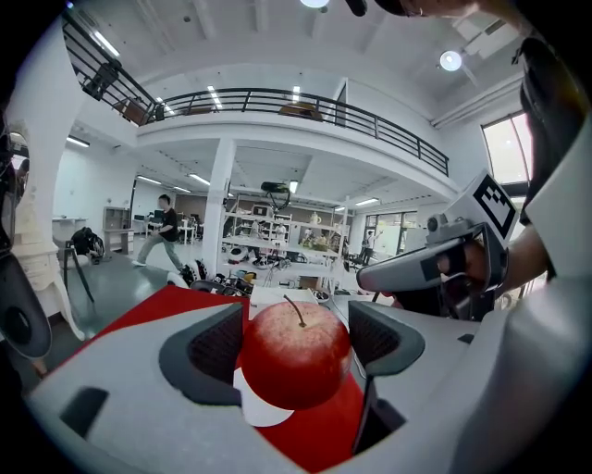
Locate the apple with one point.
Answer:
[293, 356]
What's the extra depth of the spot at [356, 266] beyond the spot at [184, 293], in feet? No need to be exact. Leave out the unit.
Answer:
15
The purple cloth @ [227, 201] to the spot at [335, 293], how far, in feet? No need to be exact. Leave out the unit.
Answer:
purple cloth not visible
